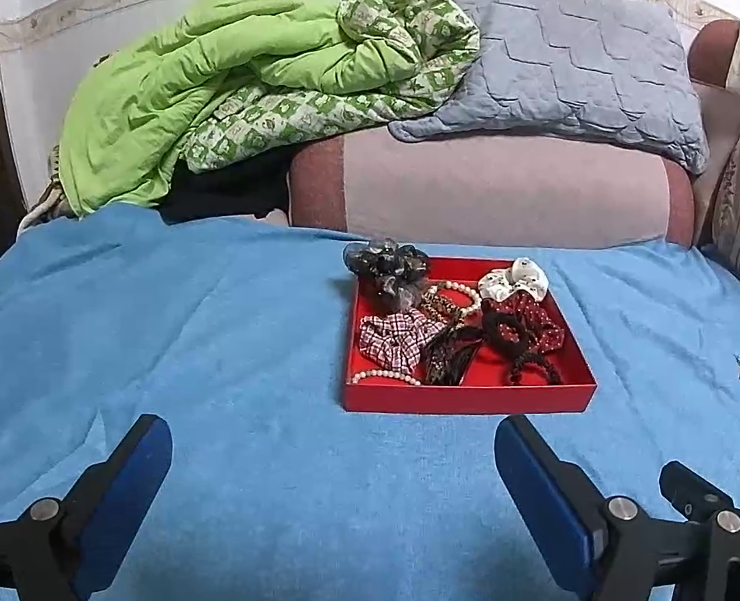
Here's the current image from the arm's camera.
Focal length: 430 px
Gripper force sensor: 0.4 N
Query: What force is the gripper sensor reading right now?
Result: 0.4 N
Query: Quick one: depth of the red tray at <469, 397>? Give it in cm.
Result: 35.8
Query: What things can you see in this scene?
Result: Scrunchies, beaded loops, a box, a quilt, a pillow, a blue cloth and gripper jaws.
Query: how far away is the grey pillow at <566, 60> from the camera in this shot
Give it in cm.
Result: 61.7
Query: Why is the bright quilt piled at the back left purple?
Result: It isn't purple; it's bright green.
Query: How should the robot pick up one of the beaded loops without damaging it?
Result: Grip it gently and avoid stretching it.
